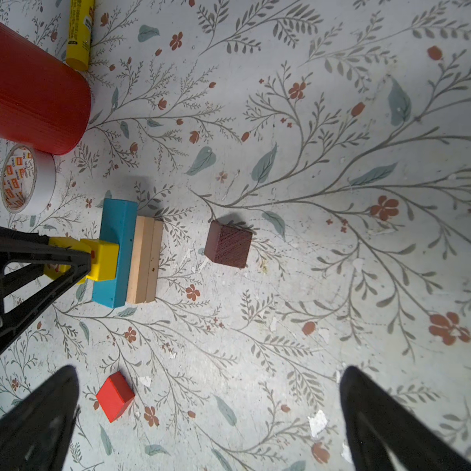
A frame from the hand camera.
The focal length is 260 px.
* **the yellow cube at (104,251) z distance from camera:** 22 cm
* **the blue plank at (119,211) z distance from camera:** 23 cm
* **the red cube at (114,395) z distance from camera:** 26 cm
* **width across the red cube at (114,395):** 3 cm
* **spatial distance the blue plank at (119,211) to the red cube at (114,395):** 17 cm
